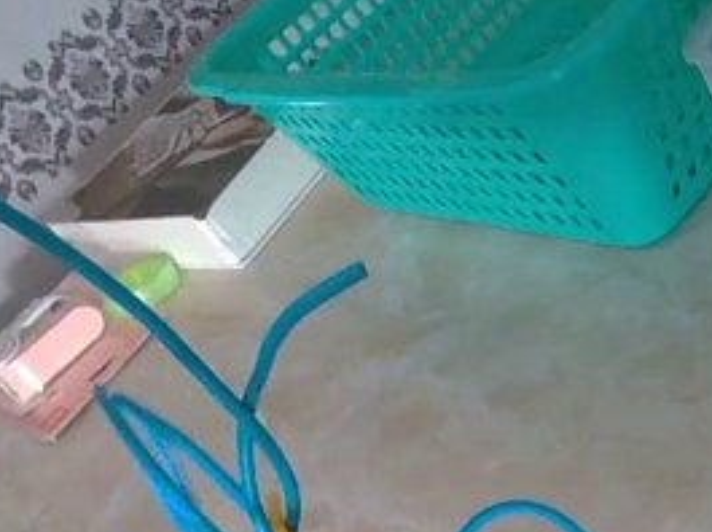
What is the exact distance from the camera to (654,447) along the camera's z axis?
32.9 cm

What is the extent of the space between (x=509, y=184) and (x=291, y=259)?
0.17m

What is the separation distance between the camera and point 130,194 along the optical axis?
639mm

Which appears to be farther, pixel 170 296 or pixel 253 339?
pixel 170 296

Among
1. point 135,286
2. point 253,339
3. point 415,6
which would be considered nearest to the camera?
point 253,339

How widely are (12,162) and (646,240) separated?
0.50m

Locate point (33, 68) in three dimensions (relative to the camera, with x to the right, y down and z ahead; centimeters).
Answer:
(-22.2, -13.5, 76.3)

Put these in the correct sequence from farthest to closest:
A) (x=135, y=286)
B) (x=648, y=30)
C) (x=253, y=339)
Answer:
(x=135, y=286)
(x=253, y=339)
(x=648, y=30)

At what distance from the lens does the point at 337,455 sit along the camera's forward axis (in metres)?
0.41

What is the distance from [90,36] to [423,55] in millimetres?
313

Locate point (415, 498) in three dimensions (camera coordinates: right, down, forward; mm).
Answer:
(21, 83, 369)

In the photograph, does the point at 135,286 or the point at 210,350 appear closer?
the point at 210,350

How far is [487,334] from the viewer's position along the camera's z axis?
0.42 metres

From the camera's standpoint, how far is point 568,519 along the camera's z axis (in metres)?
0.32

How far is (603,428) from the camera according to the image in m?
0.35

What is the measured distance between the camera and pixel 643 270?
39.9 centimetres

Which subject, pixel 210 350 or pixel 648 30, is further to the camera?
pixel 210 350

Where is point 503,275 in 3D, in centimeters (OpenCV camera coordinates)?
(6.2, 0.4, 44.5)

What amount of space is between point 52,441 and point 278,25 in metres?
0.24

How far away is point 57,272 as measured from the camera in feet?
2.55

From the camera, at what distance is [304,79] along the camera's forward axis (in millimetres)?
427

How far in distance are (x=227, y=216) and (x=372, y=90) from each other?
0.20 m

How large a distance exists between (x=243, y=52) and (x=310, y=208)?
0.10m
